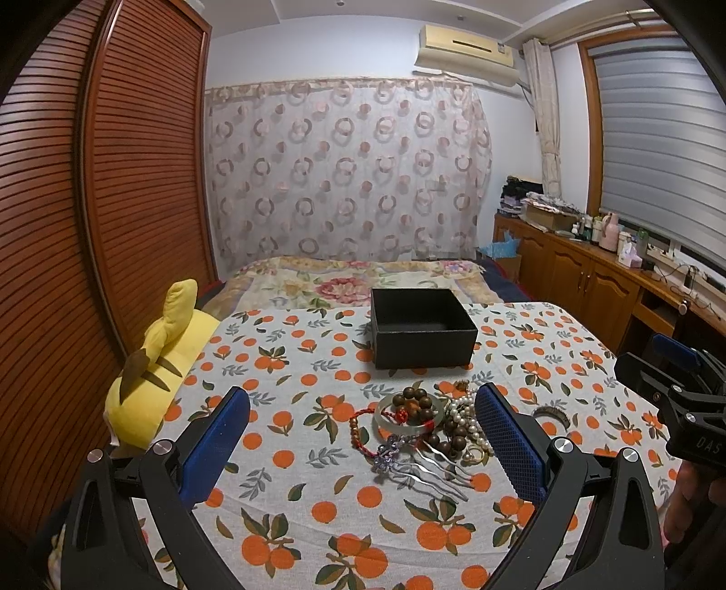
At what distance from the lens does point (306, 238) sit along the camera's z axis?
2154mm

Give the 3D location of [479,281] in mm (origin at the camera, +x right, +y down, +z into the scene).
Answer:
(593, -139, 1331)

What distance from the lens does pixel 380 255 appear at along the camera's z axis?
2.27 metres

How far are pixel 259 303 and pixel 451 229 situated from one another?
1735 mm

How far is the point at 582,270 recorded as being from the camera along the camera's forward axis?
1.24 meters

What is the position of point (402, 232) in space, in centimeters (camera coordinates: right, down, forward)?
(32.5, -62.5, 220.0)

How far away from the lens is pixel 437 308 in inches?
17.31

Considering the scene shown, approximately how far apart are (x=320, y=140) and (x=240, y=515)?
2207 millimetres

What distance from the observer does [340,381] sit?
0.33 m

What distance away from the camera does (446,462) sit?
8.88 inches

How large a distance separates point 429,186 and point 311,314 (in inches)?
76.54

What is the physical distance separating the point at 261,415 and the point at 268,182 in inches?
81.57

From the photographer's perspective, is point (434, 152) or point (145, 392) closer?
point (145, 392)

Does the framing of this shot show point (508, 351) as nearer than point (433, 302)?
Yes

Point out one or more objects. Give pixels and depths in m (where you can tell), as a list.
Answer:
- red cord bracelet [355,429]
- yellow plush toy [154,377]: 0.423 m
- pale bangle [409,411]
- metal hair comb [422,468]: 0.221 m

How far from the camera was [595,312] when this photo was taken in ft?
3.77

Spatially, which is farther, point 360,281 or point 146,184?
point 360,281

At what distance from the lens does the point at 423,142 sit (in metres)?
1.87
